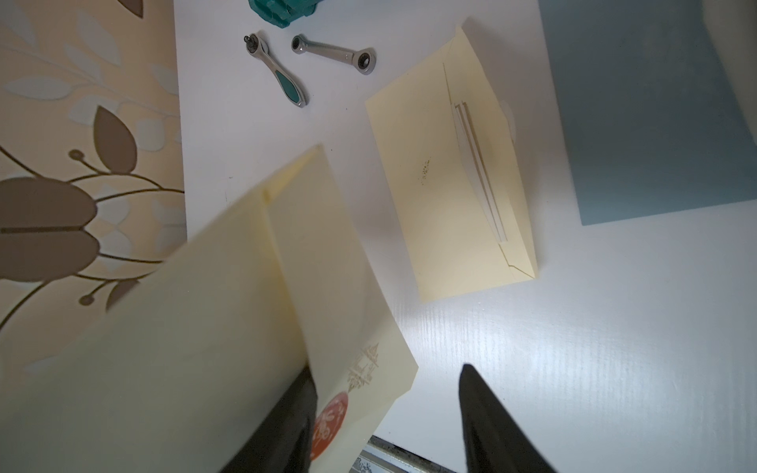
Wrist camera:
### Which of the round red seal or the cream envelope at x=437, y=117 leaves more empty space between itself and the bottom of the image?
The cream envelope

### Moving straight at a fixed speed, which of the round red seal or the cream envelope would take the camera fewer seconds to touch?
The round red seal

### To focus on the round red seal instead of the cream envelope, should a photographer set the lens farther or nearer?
Nearer

